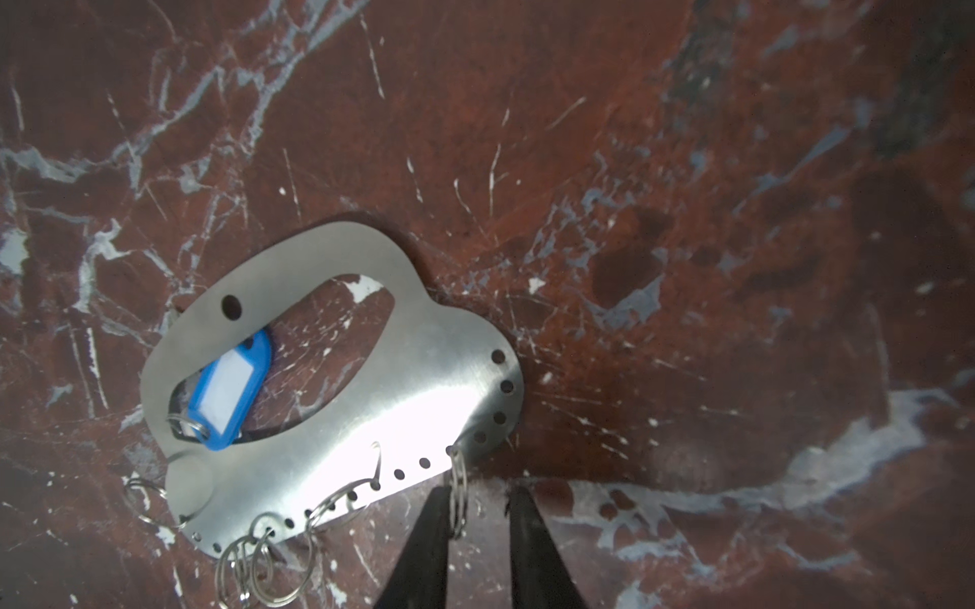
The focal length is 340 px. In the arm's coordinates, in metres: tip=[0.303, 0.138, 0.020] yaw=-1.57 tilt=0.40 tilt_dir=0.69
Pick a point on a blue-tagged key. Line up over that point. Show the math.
Blue-tagged key: pixel (227, 391)
Spot straight below the gripper: (482, 473)
Gap right in the picture ≈ -0.091 m
Gap up in the picture ≈ 0.018 m
Picture right, in the arm's axes = (cos(yaw), sin(yaw)) = (cos(-1.57), sin(-1.57)) = (0.001, -1.000)
Picture up, in the arm's axes = (-sin(yaw), cos(yaw)) = (1.000, 0.001)
Move = gap right × picture right + gap up × picture up = -0.091 × (0.001, -1.000) + 0.018 × (1.000, 0.001) = (0.018, 0.091) m
New position = tip + move = (0.303, 0.138) + (0.018, 0.091) = (0.321, 0.229) m
Length of the move = √(0.018² + 0.091²) = 0.093 m
Lined up already (within 0.02 m)? 0.093 ≥ 0.02, so no
